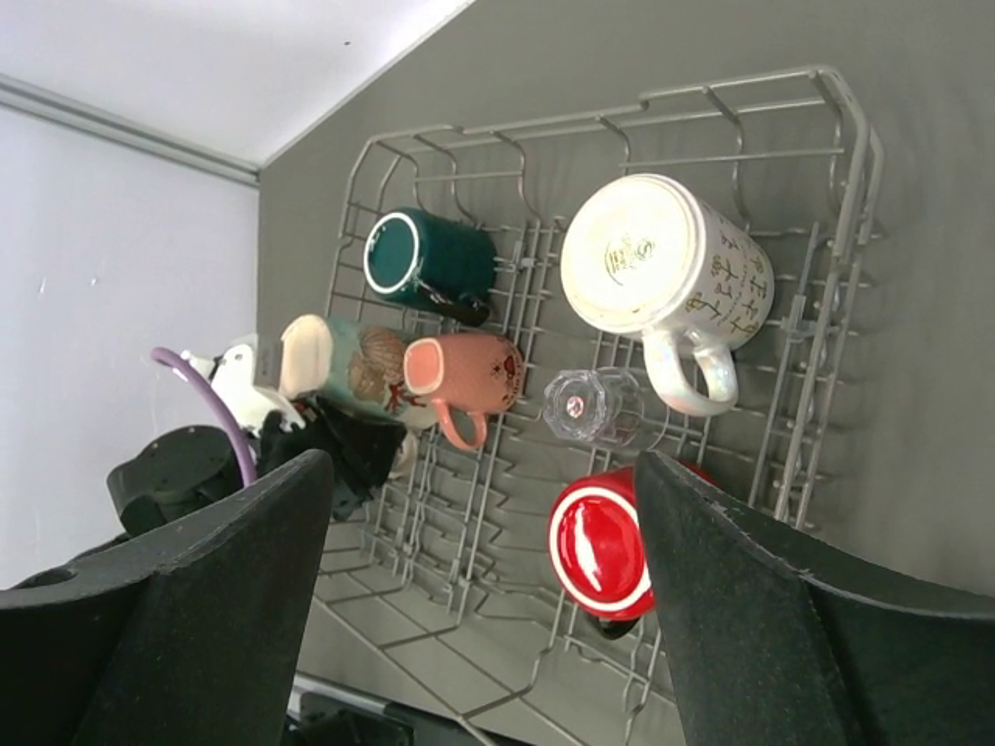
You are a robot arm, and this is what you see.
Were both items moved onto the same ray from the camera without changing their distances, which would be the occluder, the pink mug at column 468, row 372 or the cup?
the cup
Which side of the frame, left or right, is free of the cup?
left
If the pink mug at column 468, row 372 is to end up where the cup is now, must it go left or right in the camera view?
right
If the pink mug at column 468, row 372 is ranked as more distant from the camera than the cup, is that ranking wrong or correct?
correct
